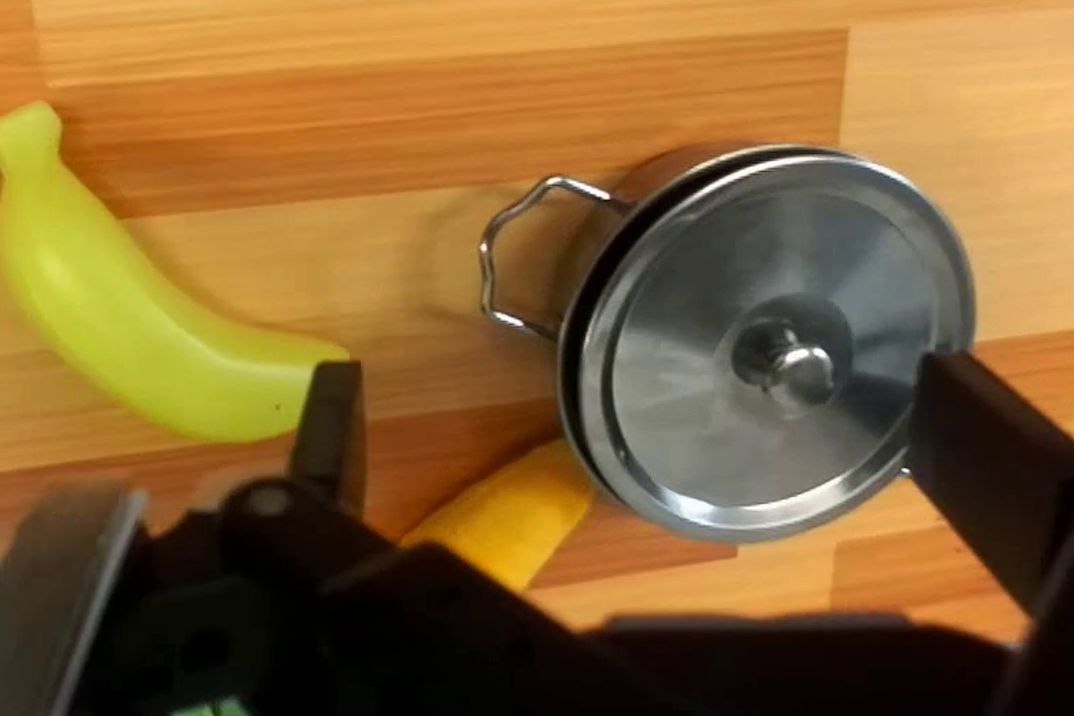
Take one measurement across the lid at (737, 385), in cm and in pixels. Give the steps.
True size: about 9.6 cm
Endpoints: (660, 524), (863, 161)
Size in the image = sqrt((863 - 660)^2 + (524 - 161)^2) = 416 px
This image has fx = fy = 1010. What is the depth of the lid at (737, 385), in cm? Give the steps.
Depth = focal length * true size / size in the image = 1010 * 9.6 / 416 = 23.3 cm
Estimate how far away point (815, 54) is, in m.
0.245
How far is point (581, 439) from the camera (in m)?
0.239
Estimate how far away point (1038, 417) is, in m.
0.133
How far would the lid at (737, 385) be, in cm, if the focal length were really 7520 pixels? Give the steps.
Depth = focal length * true size / size in the image = 7520 * 9.6 / 416 = 173.5 cm
